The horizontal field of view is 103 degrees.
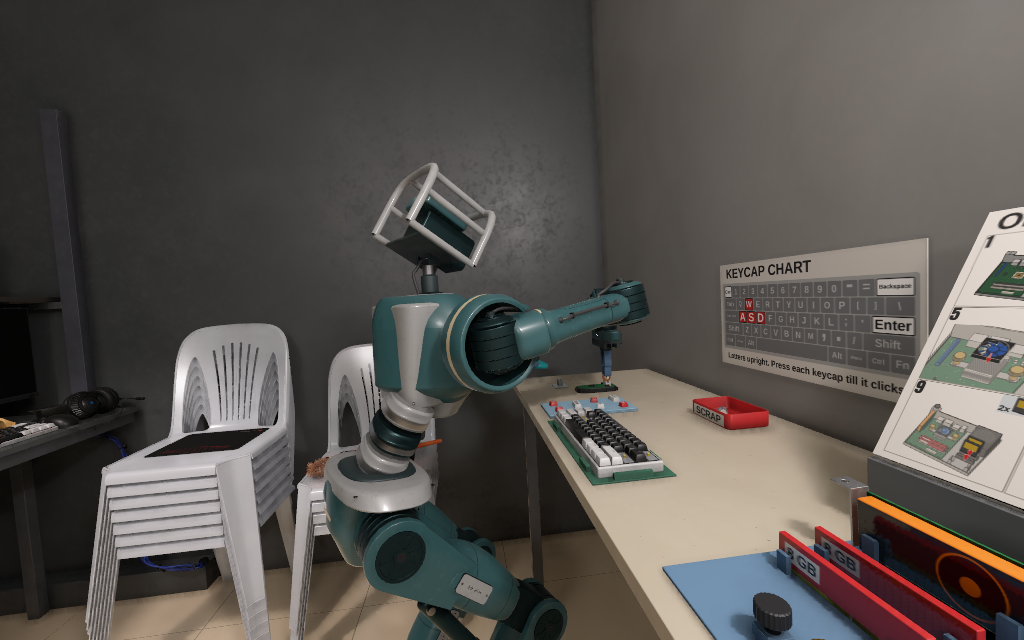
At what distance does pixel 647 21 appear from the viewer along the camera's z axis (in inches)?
51.88

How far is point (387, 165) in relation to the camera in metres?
1.74

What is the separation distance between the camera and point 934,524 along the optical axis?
0.35 meters

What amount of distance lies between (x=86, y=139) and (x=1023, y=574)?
2.56 metres

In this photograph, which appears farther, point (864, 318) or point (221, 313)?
point (221, 313)

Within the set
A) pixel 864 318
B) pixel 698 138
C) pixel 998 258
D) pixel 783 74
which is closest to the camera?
pixel 998 258

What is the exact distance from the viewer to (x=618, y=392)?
3.773 ft

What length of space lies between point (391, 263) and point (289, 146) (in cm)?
61.9

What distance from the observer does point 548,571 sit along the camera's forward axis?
5.416ft

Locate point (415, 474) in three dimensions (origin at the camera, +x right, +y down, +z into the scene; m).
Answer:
(-0.193, 0.309, 0.825)

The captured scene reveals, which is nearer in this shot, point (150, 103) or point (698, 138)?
point (698, 138)

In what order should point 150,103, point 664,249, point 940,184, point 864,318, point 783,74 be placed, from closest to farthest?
point 940,184 → point 864,318 → point 783,74 → point 664,249 → point 150,103

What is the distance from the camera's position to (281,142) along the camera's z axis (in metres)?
1.69

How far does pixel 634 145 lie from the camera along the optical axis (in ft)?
4.81

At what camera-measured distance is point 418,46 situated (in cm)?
173.4

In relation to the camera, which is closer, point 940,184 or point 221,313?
point 940,184

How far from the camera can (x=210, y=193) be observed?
1664 mm

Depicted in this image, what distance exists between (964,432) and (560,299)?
149.3cm

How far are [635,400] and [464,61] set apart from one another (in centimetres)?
157.2

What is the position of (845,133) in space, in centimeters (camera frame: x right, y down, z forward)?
(54.8, -30.6, 67.9)

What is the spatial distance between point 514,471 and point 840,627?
5.323ft

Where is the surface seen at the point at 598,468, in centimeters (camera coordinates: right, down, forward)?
(12.9, 22.1, 61.5)

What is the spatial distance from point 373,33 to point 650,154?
4.146 ft
